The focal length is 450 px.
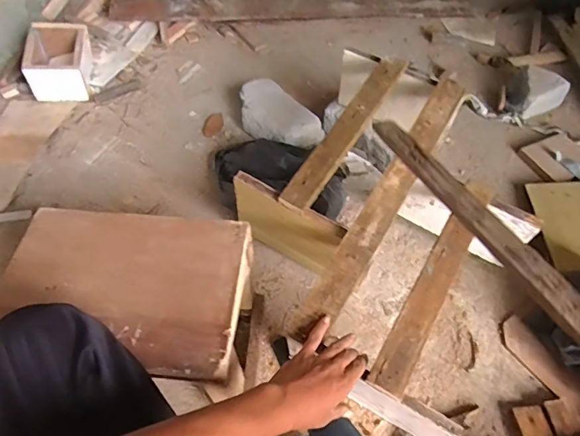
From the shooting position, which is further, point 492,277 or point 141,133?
point 141,133

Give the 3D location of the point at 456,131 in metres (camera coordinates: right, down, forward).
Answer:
(0.399, -0.207, 1.087)

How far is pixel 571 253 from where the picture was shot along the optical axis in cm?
83.0

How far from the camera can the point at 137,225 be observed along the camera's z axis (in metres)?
0.667

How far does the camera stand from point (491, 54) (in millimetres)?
1237

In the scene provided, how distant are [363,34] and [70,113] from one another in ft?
2.689

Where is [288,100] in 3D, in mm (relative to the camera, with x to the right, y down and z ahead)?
(-4, -263, 1016)

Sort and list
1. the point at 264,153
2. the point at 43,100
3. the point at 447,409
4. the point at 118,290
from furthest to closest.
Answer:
the point at 43,100 > the point at 264,153 > the point at 447,409 > the point at 118,290

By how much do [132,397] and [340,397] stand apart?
0.234 meters

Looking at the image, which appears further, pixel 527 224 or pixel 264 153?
pixel 264 153

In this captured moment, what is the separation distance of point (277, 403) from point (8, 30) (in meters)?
1.220

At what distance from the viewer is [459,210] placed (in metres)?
0.513

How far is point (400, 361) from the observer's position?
588 millimetres

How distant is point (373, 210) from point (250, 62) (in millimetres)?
701

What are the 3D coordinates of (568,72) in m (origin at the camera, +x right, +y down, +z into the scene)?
(0.727, -0.380, 1.186)

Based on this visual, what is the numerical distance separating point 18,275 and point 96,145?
50.9cm

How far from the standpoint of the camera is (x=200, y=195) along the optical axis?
97.0 centimetres

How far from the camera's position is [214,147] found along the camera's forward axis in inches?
41.36

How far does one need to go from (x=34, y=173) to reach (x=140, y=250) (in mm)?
515

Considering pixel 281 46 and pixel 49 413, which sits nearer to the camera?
pixel 49 413

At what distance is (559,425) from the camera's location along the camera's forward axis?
26.88 inches

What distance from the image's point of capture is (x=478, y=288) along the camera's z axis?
0.832 meters

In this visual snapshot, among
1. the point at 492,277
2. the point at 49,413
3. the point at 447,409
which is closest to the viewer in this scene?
the point at 49,413
